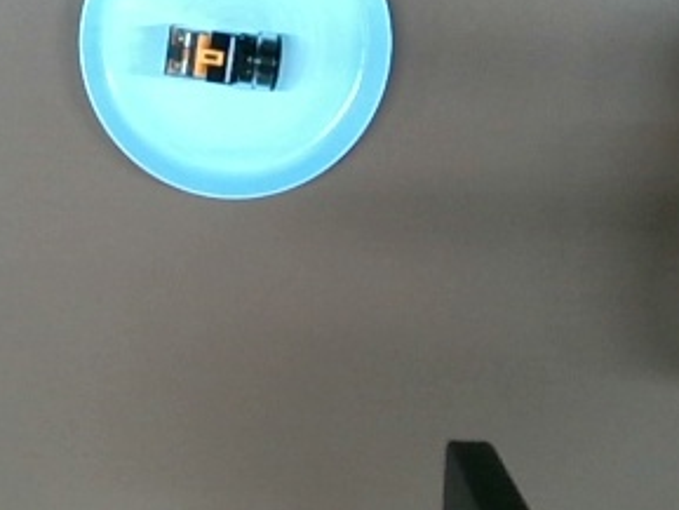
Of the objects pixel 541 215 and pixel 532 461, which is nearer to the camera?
pixel 541 215

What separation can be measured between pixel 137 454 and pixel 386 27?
32.7 cm

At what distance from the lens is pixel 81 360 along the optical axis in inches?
23.52

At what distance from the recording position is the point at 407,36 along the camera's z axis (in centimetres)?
55.6

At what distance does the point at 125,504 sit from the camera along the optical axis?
2.075 ft

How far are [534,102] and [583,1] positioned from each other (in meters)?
0.068

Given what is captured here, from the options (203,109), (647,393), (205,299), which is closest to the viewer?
(203,109)

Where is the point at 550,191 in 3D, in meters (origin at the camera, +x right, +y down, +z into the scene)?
(0.133, -0.042, 0.597)

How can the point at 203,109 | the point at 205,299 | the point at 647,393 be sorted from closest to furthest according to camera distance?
the point at 203,109
the point at 205,299
the point at 647,393

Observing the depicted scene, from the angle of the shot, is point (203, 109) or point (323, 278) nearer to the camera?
point (203, 109)

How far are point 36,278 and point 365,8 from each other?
270 millimetres

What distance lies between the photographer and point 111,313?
1.935ft

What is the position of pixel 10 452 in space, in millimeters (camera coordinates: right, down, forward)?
(-223, 133, 612)

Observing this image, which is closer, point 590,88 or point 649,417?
point 590,88

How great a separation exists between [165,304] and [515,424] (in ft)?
0.814

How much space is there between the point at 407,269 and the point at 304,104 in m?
0.128

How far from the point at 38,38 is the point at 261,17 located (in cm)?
13.8

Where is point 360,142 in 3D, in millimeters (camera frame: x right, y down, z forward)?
(12, -71, 573)

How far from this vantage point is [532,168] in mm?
591

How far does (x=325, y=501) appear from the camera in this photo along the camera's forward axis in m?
0.647

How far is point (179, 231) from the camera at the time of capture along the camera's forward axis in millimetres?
578

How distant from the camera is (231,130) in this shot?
0.558m

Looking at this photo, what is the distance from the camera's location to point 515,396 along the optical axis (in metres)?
0.638
